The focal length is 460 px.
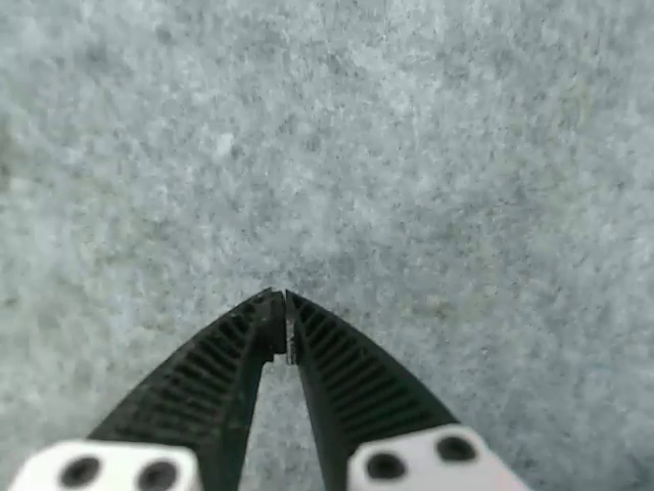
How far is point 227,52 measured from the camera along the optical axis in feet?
0.430

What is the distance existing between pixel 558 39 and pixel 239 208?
0.112m

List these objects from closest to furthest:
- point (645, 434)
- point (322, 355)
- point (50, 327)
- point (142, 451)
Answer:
point (142, 451) → point (322, 355) → point (50, 327) → point (645, 434)

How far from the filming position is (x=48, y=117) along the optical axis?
0.413 feet

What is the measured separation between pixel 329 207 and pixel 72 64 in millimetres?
80

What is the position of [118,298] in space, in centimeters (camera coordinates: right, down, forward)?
(-5.7, 1.7, 13.2)

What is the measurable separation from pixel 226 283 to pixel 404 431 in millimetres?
71

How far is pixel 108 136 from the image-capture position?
5.05 inches

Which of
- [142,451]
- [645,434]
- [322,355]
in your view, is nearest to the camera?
[142,451]

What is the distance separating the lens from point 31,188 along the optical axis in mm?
126

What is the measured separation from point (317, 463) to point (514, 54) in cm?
14.1

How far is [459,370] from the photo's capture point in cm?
14.9

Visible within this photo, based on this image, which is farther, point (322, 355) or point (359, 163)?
point (359, 163)

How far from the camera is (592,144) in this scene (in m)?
0.149

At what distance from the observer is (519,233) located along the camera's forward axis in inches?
5.82

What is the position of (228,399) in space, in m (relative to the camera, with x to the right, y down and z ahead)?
(-0.018, 0.031, 0.091)

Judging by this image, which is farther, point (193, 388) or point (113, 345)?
point (113, 345)

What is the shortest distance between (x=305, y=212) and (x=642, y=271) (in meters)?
0.115

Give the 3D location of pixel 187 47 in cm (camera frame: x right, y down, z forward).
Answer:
(-3.7, -5.3, 12.9)

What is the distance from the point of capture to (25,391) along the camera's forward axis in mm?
130

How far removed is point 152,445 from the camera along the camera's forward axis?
0.079 m

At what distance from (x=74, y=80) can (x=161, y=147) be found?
0.094 feet
